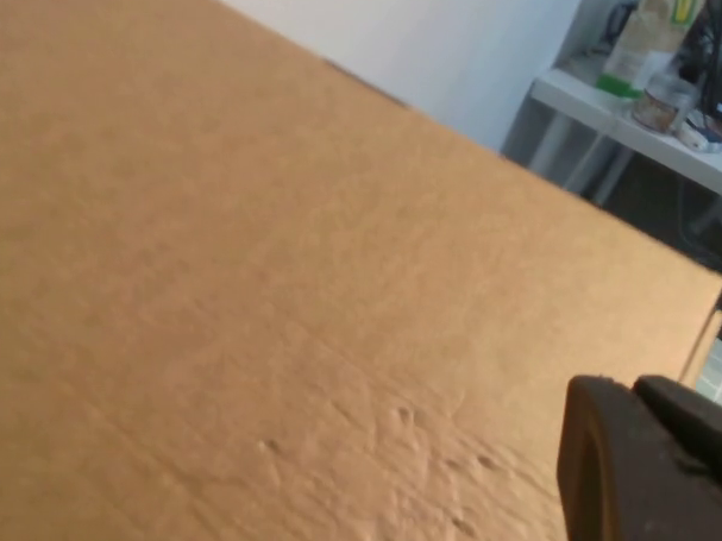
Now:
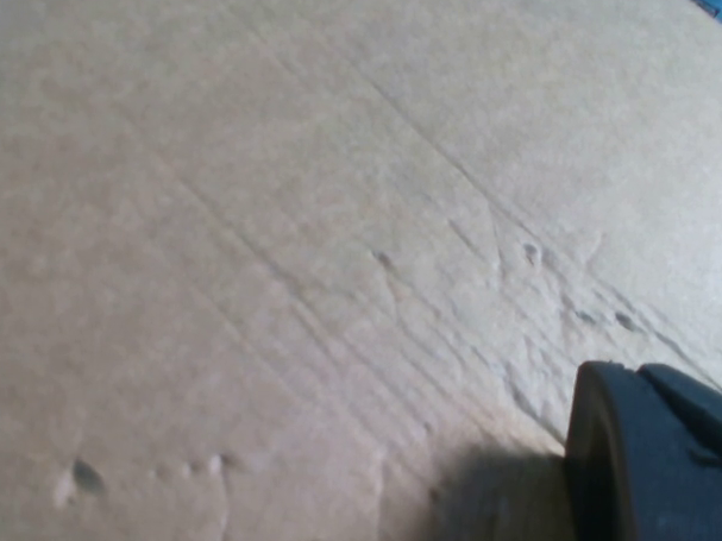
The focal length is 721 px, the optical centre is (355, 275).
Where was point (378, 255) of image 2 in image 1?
[269, 443]
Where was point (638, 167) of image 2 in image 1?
[498, 330]
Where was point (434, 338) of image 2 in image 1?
[315, 504]
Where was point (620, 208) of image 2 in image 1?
[481, 368]
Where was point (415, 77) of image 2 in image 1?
[303, 293]
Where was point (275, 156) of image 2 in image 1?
[184, 379]
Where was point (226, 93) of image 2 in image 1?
[146, 337]
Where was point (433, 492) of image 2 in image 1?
out of view
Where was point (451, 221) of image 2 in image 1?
[334, 402]
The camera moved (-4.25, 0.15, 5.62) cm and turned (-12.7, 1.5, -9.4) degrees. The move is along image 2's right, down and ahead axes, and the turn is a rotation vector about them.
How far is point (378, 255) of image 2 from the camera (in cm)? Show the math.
Match in image 1: (269, 443)
Lens distortion: small
Corrected for the turn = (269, 443) rotated by (12.7, -1.5, 9.4) degrees = (239, 264)
Parallax in x = 239 - 378 = -139 px
Pixels from centre = 239 - 355 = -116 px
Depth = (focal length * move right - pixels from centre * move ahead) / parallax = (721 * (-4.25) - (-116) * 5.62) / (-139) = (-3064.25 - (-651.92)) / (-139) = -2412.33 / (-139) = 17.4 cm
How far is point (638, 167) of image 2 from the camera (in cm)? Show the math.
Match in image 1: (498, 330)
Lens distortion: small
Corrected for the turn = (498, 330) rotated by (12.7, -1.5, 9.4) degrees = (481, 191)
Parallax in x = 481 - 638 = -157 px
Pixels from centre = 481 - 355 = 126 px
Depth = (focal length * move right - pixels from centre * move ahead) / parallax = (721 * (-4.25) - 126 * 5.62) / (-157) = (-3064.25 - 708.12) / (-157) = -3772.37 / (-157) = 24.0 cm
